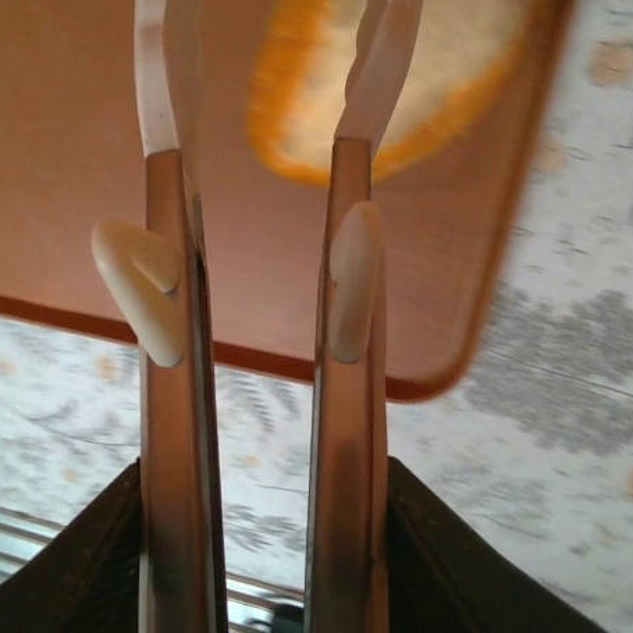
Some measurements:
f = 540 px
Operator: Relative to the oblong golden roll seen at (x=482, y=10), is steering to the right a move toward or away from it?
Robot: toward
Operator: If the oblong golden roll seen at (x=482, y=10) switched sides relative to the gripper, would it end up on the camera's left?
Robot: yes
